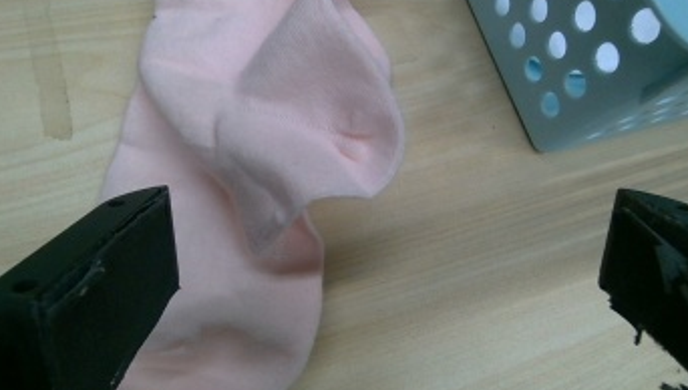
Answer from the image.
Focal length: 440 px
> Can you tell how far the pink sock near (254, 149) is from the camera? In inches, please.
5.1
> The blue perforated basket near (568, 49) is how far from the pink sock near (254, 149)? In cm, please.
10.7
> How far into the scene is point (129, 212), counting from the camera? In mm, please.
79
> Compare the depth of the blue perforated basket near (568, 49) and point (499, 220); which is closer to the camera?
blue perforated basket near (568, 49)
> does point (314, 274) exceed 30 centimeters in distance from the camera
No.
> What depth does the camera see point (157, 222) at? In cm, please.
8.5
